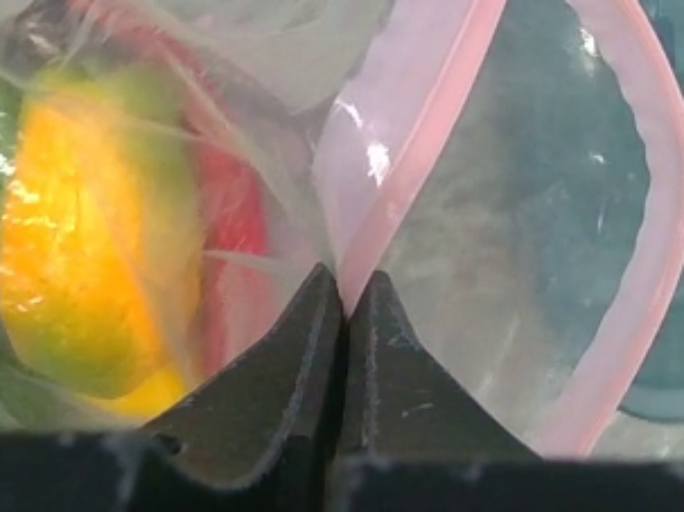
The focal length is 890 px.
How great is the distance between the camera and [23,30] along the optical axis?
14.05 inches

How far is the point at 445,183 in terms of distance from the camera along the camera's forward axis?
444mm

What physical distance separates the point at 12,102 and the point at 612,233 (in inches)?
12.66

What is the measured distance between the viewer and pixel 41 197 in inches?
11.12

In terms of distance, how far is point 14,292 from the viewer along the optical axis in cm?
28.4

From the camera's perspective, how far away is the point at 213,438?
80 mm

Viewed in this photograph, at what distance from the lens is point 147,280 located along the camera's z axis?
0.293 meters

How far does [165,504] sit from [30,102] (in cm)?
27.5

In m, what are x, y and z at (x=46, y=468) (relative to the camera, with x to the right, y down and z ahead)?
(-0.011, 0.008, 0.034)

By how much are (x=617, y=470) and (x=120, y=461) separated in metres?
0.020

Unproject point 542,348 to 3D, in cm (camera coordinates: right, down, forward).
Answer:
(10.7, 4.9, 47.1)

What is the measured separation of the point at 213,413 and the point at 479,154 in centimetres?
37.8

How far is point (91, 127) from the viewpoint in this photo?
0.292m

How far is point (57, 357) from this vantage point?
0.956 feet

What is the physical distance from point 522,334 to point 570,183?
0.278ft

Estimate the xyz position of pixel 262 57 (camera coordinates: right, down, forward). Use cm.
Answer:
(-3.4, -8.7, 38.1)

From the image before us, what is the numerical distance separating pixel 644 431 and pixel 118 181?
345mm

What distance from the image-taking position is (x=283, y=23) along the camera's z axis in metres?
0.397
